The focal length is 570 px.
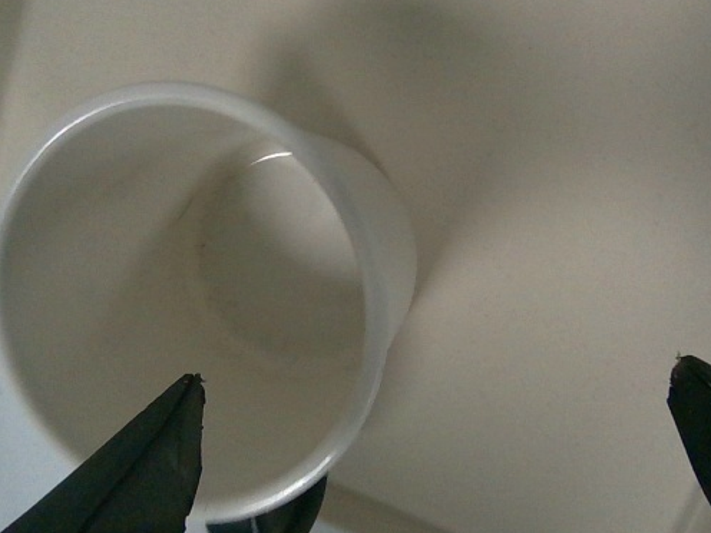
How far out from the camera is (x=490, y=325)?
0.637 feet

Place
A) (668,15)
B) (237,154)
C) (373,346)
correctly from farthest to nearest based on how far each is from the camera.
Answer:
(237,154) > (668,15) > (373,346)

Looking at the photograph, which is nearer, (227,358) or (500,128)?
(500,128)

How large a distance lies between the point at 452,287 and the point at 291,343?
0.061m

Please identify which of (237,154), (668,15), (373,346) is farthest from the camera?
(237,154)

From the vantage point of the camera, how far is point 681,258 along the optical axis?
17.9 centimetres

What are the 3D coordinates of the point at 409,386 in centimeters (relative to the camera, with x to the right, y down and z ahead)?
(1.9, 4.2, 20.3)

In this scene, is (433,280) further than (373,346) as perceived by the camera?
Yes

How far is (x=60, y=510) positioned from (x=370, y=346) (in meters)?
0.063

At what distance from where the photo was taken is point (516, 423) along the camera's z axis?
0.647 ft

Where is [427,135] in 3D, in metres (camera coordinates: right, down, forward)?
(0.024, -0.044, 0.190)

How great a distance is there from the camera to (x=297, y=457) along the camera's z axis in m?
0.127

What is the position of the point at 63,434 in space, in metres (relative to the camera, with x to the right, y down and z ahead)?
(-0.067, 0.038, 0.132)

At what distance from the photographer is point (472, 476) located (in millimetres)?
203

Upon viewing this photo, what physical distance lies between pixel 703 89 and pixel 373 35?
0.345ft

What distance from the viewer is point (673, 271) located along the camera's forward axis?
18.0cm

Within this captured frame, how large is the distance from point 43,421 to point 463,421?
0.131 metres

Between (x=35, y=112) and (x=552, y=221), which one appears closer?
(x=552, y=221)

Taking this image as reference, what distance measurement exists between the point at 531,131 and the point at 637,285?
6.1 centimetres

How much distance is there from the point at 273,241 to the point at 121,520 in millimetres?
138

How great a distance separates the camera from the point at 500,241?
0.621ft

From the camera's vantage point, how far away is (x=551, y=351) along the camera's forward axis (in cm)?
19.1

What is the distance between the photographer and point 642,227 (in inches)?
7.08
